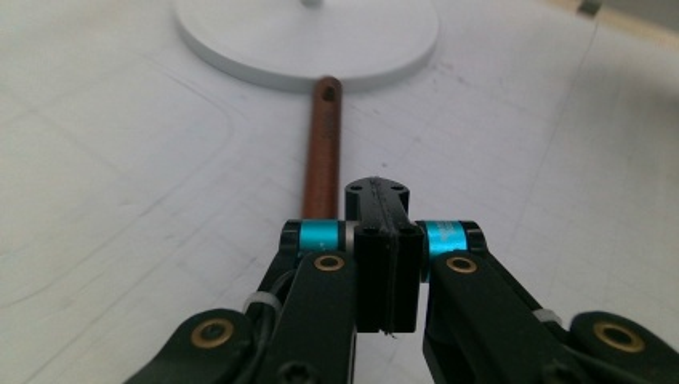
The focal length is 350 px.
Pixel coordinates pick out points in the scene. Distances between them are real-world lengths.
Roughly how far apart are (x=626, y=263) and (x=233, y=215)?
19.9 cm

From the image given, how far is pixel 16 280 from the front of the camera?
0.454 feet

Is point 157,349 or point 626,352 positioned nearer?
point 626,352

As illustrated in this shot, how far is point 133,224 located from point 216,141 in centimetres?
6.1

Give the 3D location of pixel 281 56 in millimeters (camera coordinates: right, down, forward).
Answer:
(-38, -89, 227)

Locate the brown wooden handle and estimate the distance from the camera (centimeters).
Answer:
(321, 151), 17.9 centimeters

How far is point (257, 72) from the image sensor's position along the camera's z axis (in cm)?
21.9

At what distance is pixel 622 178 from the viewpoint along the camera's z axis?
212 millimetres

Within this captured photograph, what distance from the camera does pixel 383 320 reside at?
79 millimetres

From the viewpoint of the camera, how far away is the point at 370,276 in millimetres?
77

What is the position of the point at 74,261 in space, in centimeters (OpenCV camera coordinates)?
(-11.2, 2.9, 14.5)

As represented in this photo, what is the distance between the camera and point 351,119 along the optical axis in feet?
0.708

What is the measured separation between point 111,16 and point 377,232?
287 mm

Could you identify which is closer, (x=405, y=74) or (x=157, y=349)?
(x=157, y=349)

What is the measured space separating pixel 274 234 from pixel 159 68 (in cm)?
14.7

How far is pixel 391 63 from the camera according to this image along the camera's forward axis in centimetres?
23.7

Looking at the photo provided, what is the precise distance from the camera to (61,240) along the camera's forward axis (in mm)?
150

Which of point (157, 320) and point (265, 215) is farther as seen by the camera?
point (265, 215)
